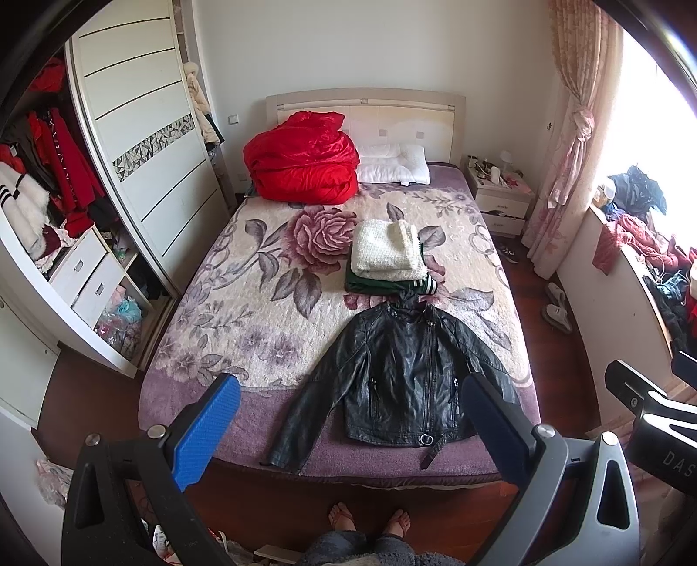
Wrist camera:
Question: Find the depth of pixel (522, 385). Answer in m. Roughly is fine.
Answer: Maybe 0.72 m.

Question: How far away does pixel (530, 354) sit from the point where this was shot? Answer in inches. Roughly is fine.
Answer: Maybe 48 in.

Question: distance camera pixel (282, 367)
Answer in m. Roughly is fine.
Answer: It's roughly 0.82 m from the lens.

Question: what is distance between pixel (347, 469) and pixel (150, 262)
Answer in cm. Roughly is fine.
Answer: It comes to 159 cm.

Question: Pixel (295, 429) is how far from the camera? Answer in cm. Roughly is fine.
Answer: I'd say 67 cm.

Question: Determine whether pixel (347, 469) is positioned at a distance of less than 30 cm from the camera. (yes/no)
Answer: No.

